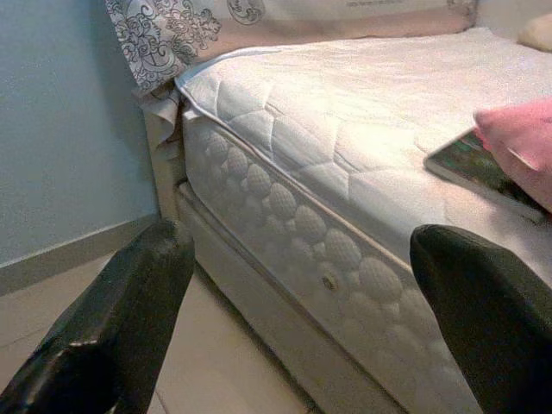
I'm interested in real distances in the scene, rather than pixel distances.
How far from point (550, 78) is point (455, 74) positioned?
0.234 metres

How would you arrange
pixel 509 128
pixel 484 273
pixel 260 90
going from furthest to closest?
pixel 260 90, pixel 509 128, pixel 484 273

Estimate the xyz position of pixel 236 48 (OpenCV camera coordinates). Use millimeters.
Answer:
(-90, -374, 830)

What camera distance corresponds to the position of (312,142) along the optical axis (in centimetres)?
54.3

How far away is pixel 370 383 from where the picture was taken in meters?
0.552

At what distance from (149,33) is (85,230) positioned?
552 mm

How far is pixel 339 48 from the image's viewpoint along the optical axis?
3.050 feet

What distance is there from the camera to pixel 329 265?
0.540 metres

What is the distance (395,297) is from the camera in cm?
45.0

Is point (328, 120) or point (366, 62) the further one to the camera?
point (366, 62)

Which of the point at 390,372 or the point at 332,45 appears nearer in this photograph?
the point at 390,372

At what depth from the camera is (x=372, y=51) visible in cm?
93.8

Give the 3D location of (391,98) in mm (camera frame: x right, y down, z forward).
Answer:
(219, -201, 655)

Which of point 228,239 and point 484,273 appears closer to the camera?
point 484,273

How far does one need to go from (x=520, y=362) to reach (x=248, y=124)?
0.607 meters

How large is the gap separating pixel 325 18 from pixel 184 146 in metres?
0.555

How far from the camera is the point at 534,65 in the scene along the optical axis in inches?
36.91

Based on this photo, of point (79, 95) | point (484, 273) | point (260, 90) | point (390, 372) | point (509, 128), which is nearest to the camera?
point (484, 273)

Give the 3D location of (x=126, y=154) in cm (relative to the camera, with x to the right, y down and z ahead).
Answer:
(-39.5, -13.6, 93.3)

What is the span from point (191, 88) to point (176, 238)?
2.390ft

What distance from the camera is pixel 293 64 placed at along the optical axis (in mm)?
786

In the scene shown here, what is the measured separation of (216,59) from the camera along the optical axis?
78.3cm

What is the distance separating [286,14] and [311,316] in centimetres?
76.8
